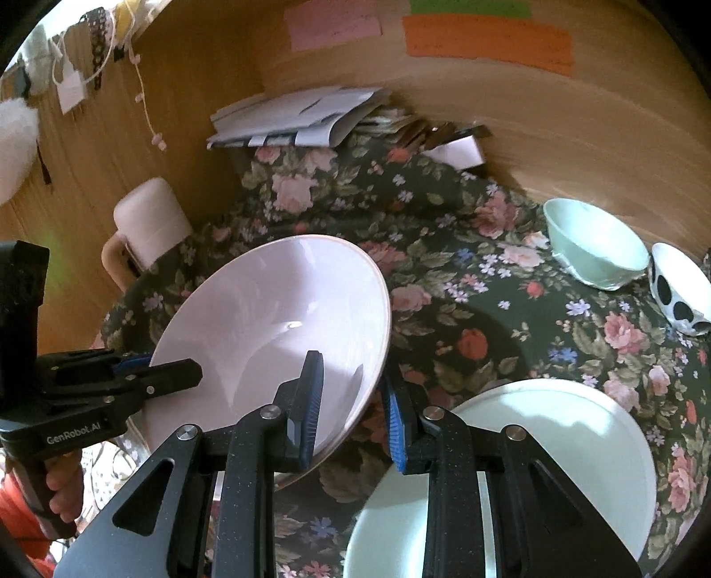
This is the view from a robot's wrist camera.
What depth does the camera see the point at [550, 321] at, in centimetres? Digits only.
18.4
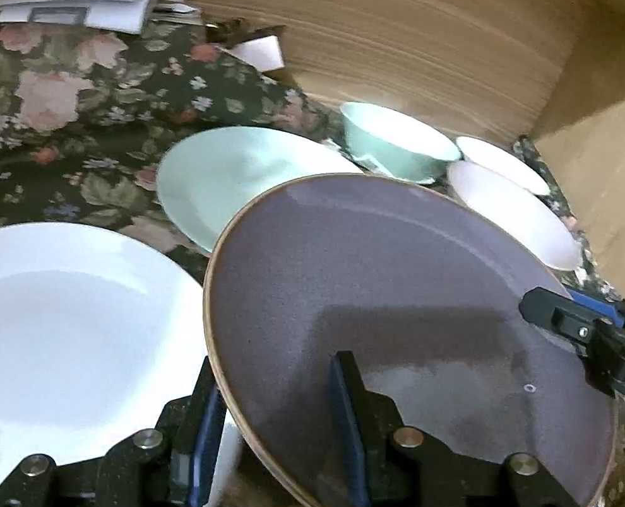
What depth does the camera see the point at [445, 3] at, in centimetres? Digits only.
36.0
